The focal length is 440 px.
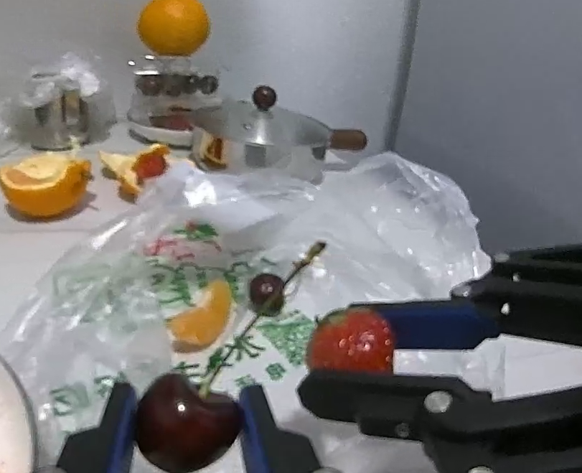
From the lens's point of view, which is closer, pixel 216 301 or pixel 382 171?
pixel 216 301

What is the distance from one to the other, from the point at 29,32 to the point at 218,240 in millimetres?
489

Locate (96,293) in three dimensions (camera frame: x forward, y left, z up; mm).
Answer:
(251, 119, -34)

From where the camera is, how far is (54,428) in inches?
7.32

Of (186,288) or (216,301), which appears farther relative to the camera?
(186,288)

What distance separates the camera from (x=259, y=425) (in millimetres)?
96

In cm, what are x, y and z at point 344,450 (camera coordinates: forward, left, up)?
(22.1, -3.4, -11.4)

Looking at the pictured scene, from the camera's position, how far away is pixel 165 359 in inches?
9.82

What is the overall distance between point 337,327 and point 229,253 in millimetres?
191

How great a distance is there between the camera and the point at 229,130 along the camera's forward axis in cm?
46.0

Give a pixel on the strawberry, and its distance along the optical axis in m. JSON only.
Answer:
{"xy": [351, 340], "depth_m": 0.136}

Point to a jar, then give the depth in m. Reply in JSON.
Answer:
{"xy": [173, 90], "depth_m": 0.554}

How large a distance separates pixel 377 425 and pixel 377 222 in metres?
0.223

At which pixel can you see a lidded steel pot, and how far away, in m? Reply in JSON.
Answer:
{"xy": [260, 145], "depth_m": 0.448}

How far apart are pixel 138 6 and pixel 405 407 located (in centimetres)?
67.3

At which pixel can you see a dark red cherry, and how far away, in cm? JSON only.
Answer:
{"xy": [186, 430], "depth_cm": 9.5}

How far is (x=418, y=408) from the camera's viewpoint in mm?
112

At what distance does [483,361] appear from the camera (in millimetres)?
299

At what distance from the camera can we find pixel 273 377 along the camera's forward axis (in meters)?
0.258

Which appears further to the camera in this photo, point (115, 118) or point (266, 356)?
point (115, 118)

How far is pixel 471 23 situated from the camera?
1.861 ft
